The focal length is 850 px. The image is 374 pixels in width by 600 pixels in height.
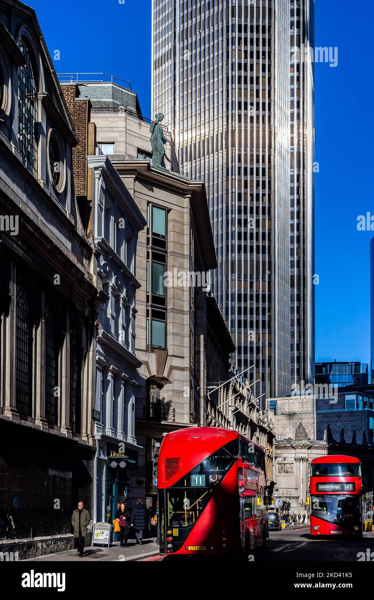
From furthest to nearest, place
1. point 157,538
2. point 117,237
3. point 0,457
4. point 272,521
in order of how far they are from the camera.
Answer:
point 272,521 > point 117,237 > point 157,538 > point 0,457

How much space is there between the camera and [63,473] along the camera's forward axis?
31641mm

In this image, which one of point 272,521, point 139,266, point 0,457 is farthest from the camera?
point 272,521

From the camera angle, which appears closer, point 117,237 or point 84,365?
point 84,365

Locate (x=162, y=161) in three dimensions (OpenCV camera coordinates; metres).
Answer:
(-1.87, -10.44, 64.25)

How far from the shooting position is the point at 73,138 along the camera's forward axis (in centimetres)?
3550

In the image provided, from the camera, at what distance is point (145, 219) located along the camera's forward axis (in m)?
53.6

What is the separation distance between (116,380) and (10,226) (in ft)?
64.3

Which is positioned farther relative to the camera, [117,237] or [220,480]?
[117,237]

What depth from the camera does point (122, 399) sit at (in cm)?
4488

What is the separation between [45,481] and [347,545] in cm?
1739

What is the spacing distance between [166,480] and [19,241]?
29.4 ft

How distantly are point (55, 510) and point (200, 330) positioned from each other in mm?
42040

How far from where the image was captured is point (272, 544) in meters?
43.2

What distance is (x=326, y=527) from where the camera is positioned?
4809 cm

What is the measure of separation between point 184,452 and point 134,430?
21409 millimetres

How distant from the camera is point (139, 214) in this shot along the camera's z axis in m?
48.7

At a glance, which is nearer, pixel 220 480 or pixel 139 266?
pixel 220 480

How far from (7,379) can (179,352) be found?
34654 mm

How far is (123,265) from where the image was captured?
44875mm

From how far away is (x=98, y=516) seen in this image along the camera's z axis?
123 feet

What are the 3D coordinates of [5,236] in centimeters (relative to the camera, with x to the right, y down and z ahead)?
(-540, -188, 2538)

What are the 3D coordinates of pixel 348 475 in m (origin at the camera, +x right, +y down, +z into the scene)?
(9.02, 9.79, 47.62)
